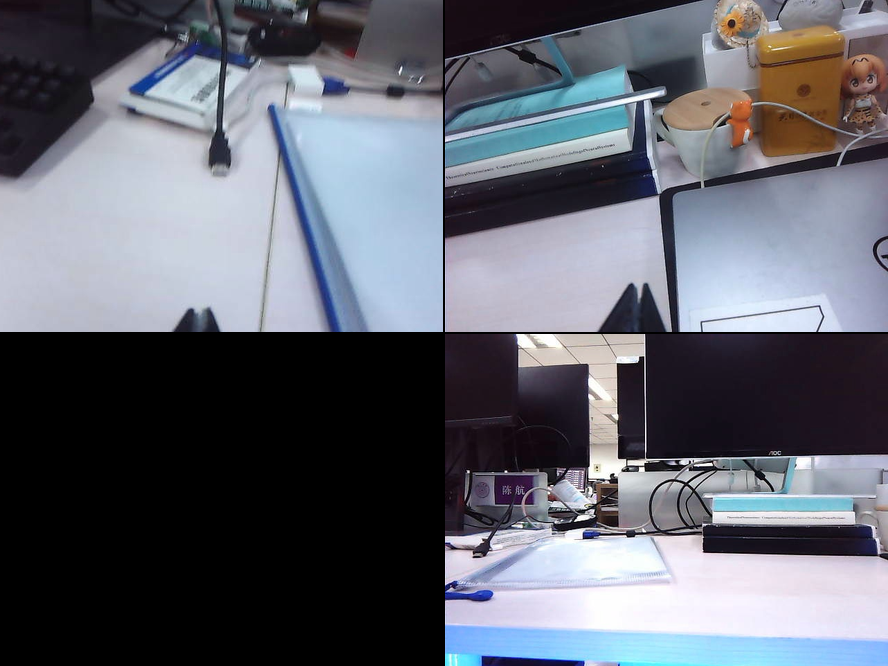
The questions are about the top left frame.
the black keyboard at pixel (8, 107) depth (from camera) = 35.5 cm
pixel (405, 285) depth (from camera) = 28.0 cm
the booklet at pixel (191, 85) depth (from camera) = 44.4 cm
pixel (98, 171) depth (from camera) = 34.4 cm
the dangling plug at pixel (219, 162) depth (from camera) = 35.8 cm
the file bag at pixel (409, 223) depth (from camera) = 33.3 cm
